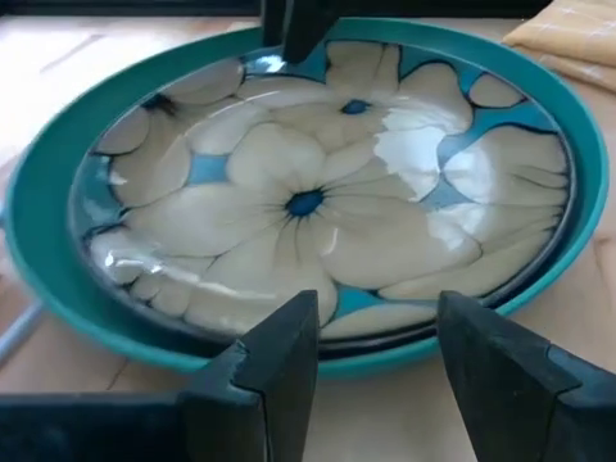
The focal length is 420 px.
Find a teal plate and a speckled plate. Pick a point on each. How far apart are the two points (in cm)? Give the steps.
Teal plate: at (75, 295), depth ≈ 13.4 cm
Speckled plate: at (377, 175), depth ≈ 19.7 cm
Difference in the image plane ≈ 11.4 cm
Depth difference = 19.7 - 13.4 = 6.3 cm
Straight-line distance = sqrt(difference in the image plane^2 + depth difference^2) = sqrt(11.4^2 + 6.3^2) = 13.0 cm
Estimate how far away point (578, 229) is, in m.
0.141
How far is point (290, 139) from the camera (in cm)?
21.9
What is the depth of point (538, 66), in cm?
20.8
